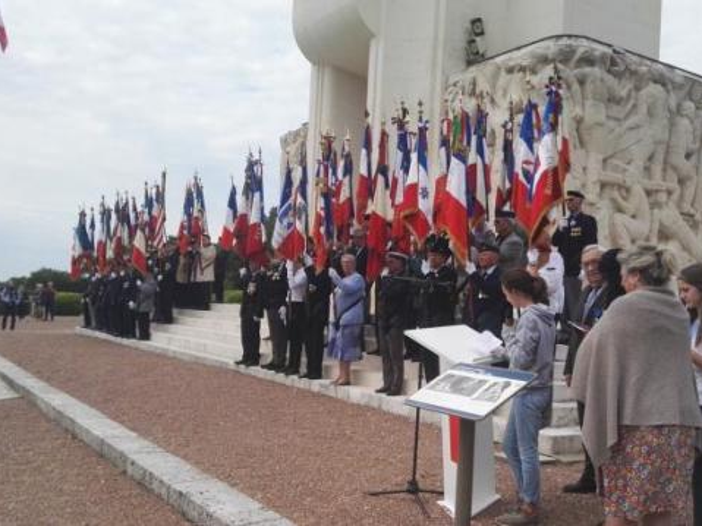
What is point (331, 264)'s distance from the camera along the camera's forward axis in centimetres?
1204

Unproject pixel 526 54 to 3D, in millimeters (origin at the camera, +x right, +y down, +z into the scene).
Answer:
(3341, -3955, 14580)

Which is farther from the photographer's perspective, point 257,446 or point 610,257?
point 257,446

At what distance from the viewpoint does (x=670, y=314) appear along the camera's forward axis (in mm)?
3607

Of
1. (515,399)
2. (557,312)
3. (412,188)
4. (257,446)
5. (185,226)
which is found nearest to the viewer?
(515,399)

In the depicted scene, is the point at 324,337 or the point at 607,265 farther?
the point at 324,337

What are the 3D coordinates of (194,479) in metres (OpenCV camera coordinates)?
(-1.15, 1.60, 5.79)

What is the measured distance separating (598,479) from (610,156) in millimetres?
11376

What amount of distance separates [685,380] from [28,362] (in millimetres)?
13715

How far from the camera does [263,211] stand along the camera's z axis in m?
15.0

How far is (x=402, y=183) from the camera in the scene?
12.1m

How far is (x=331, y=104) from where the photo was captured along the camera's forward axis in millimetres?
21713

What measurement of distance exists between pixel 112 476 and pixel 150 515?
3.99ft

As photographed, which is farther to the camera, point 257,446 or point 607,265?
point 257,446

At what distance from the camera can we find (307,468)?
6.52 metres

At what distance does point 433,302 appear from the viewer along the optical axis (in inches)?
379

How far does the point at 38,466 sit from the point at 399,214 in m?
6.48

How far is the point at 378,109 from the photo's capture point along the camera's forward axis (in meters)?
17.9

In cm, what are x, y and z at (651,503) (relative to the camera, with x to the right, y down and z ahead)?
(141, 113, 357)

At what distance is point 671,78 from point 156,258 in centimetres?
1280

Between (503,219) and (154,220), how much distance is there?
1389 cm

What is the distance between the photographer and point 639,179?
1449cm

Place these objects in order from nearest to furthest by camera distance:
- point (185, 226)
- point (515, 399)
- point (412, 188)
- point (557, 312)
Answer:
point (515, 399) → point (557, 312) → point (412, 188) → point (185, 226)
